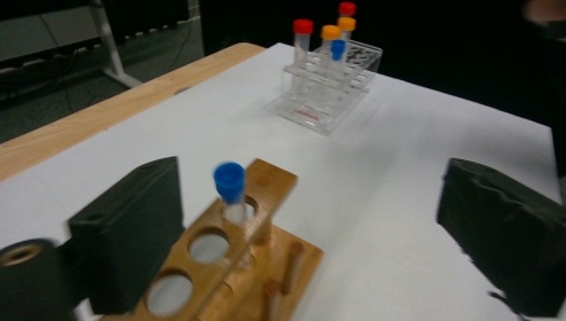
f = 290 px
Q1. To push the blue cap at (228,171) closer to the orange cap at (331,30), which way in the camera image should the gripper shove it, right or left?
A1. Right

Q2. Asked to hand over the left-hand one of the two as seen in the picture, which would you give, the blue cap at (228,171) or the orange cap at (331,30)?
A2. The blue cap

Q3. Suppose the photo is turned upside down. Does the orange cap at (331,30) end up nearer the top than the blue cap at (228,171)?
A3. No

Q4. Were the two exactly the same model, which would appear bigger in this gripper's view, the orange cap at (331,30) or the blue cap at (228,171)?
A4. The blue cap

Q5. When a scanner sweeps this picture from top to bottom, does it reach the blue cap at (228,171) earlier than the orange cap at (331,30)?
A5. No

